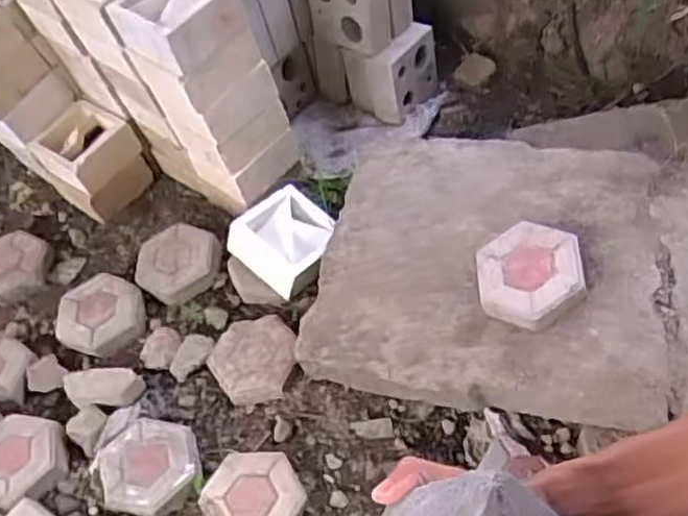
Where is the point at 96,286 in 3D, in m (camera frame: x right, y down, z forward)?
(-0.583, 0.073, 1.785)

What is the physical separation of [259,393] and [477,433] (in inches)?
19.08

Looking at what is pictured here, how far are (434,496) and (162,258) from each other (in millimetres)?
1477

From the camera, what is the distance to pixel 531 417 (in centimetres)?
146.8

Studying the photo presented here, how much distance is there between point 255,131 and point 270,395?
0.601m

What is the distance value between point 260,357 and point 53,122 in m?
0.816

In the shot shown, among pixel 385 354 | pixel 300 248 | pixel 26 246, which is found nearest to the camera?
pixel 385 354

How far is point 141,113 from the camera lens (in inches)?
71.77

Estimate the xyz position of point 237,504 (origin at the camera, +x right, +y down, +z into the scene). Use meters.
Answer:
(-0.208, 0.487, 1.407)

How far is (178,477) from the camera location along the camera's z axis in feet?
4.820

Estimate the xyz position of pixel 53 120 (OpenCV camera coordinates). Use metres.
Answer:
(-0.709, -0.332, 1.906)

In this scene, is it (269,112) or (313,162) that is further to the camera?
(313,162)

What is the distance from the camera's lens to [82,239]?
1942 mm

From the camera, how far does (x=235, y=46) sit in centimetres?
156.5

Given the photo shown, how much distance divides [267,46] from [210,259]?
55.2 centimetres

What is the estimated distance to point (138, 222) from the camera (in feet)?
6.363

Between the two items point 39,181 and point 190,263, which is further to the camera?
point 39,181

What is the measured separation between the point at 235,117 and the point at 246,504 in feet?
2.716

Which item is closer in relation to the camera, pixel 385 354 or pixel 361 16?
pixel 385 354

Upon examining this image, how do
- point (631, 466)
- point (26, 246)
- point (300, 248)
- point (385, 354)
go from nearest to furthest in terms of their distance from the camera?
point (631, 466), point (385, 354), point (300, 248), point (26, 246)

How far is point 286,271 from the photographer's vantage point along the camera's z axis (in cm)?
165.5

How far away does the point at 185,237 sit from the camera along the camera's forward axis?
1.837m

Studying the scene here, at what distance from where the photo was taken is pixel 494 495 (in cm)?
36.6
